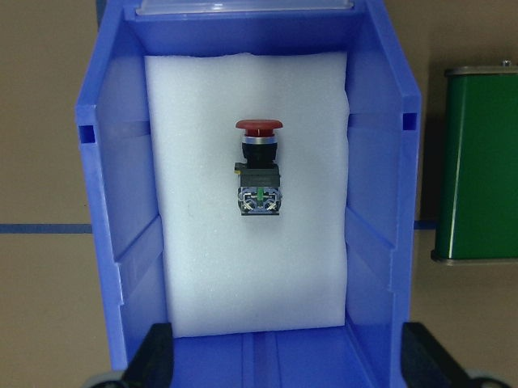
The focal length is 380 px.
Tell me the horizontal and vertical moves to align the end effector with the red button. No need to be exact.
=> 17 mm to the left, 94 mm up.
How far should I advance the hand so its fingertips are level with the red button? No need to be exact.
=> 146 mm.
